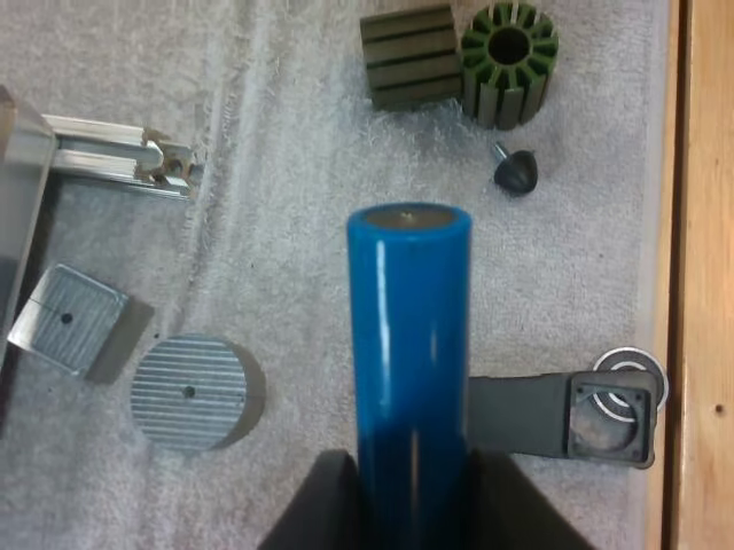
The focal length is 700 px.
[request] Which is closer to where the photo was taken from, the blue cylinder or the ribbed metal fixture at pixel x=189, y=398? Reply in plain English.
[reply] I'd say the blue cylinder.
[request] Could you tell me how far apart the blue cylinder at pixel x=408, y=249 and the ribbed metal fixture at pixel x=189, y=398 really are? Reply in plain English.
[reply] About 23.1 centimeters.
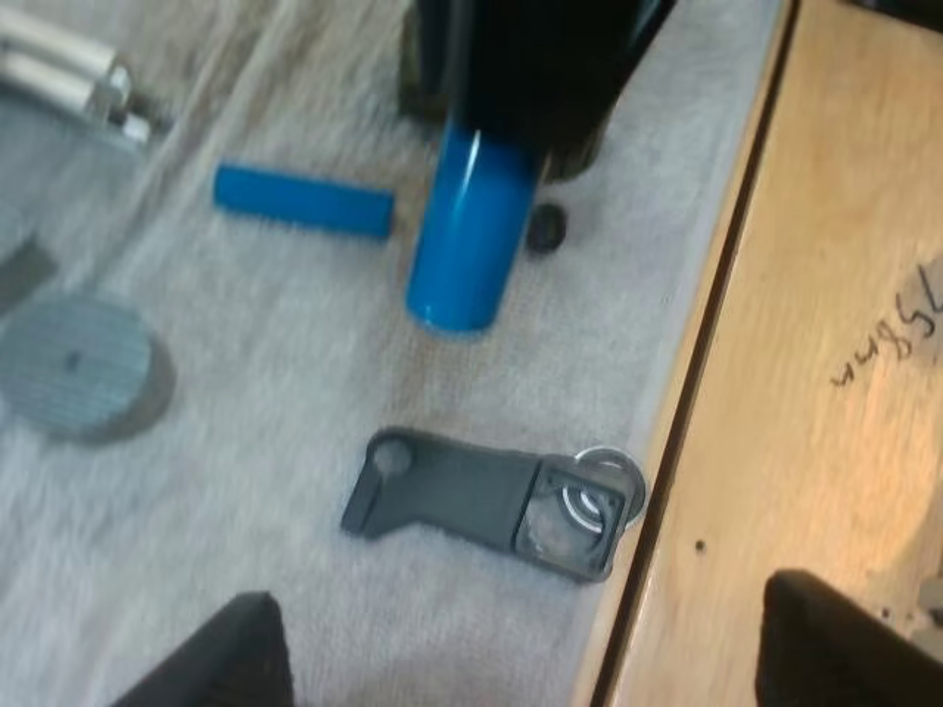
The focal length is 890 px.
[request] Which is closer to where the photo was taken from, the blue cylinder or the blue block at pixel x=243, y=190? Reply in plain English.
[reply] I'd say the blue cylinder.
[request] Could you tell me how far apart the round metal disc at pixel x=80, y=357 and the blue cylinder at pixel x=486, y=177 really are? Reply in plain English.
[reply] About 20.2 centimeters.
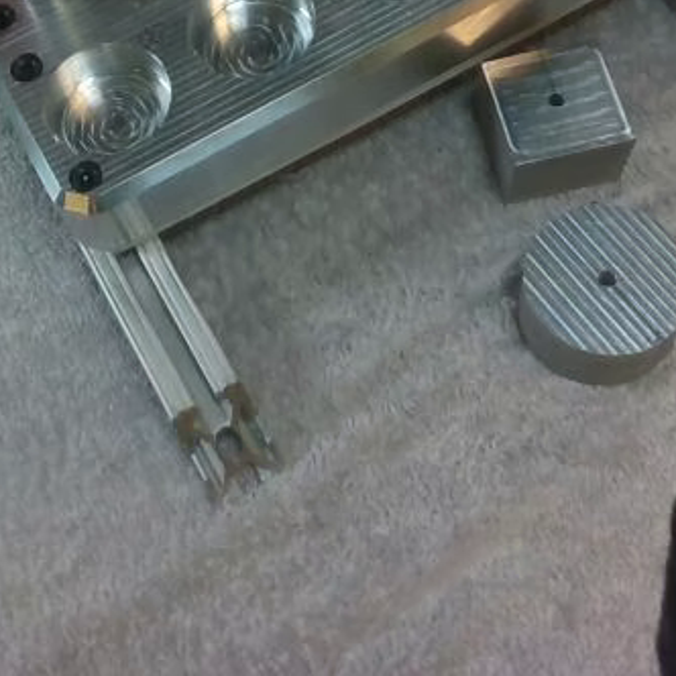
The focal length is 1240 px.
[request] Could you tell me how far apart the square metal block at pixel x=554, y=121 and the round metal block at pixel x=607, y=284 really are? Reply in plain English.
[reply] About 5.7 centimeters.
